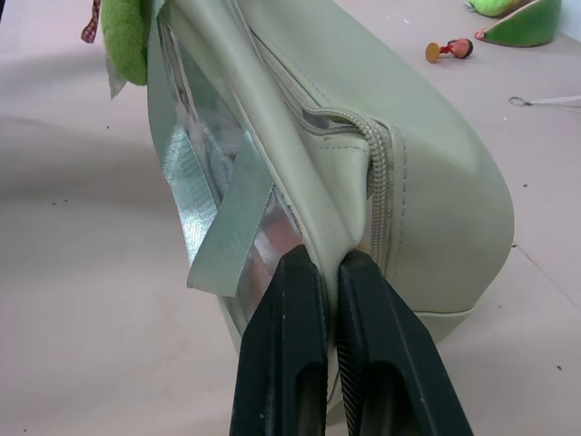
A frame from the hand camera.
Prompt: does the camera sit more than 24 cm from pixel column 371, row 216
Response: no

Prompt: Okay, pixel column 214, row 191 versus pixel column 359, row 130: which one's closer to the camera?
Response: pixel column 359, row 130

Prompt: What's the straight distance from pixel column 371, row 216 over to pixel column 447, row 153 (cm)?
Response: 2.6 cm

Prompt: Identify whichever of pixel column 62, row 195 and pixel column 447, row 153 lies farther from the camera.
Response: pixel column 62, row 195

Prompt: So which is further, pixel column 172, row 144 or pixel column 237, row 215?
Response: pixel column 172, row 144

